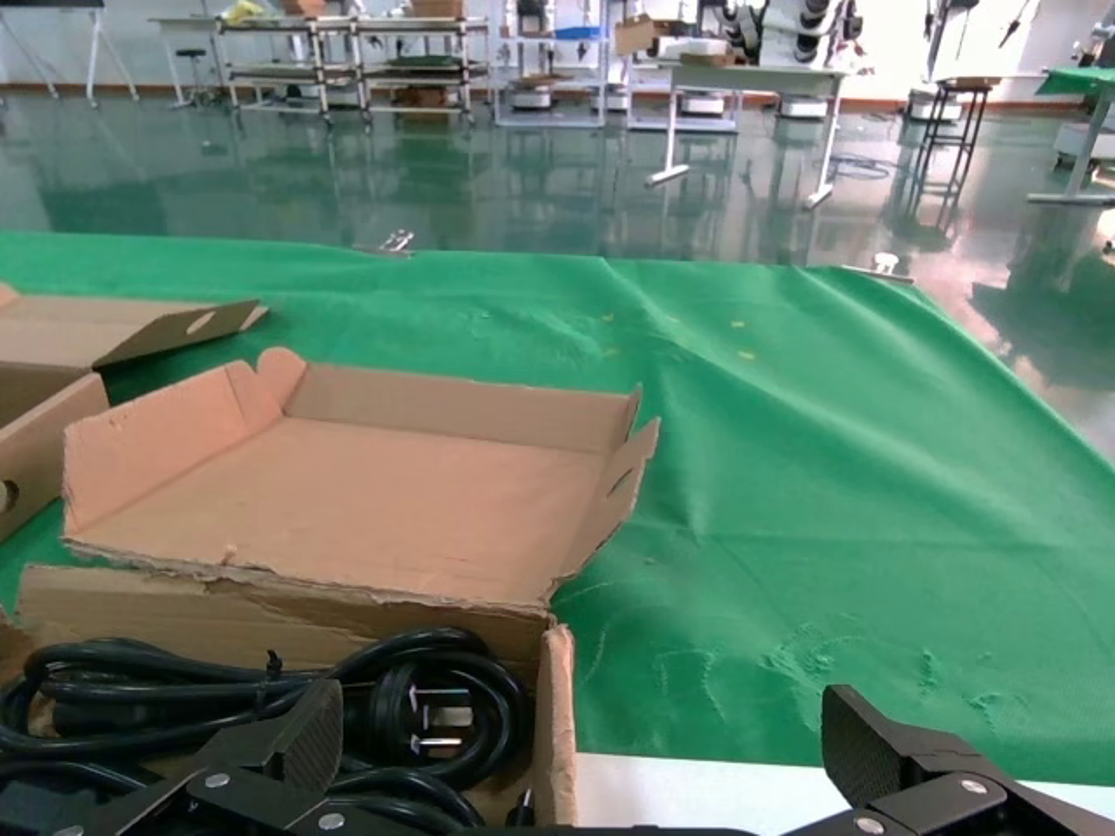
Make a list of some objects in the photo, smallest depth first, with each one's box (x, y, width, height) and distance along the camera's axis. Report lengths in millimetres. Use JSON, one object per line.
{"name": "black power cable", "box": [0, 629, 533, 207], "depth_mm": 248}
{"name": "open cardboard box", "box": [19, 348, 640, 476], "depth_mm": 338}
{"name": "green cloth", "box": [0, 233, 1115, 549], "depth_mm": 390}
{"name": "open cardboard box", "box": [0, 284, 265, 258], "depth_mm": 458}
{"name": "white folding table", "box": [646, 63, 201, 146], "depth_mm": 2641}
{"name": "open cardboard box", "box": [613, 14, 44, 42], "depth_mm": 2821}
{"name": "black stool", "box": [915, 77, 85, 120], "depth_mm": 3169}
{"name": "metal shelf rack", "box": [490, 0, 120, 129], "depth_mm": 4136}
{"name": "metal shelf rack", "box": [625, 59, 119, 75], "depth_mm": 4145}
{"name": "metal shelf rack", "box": [218, 14, 270, 110], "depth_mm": 4532}

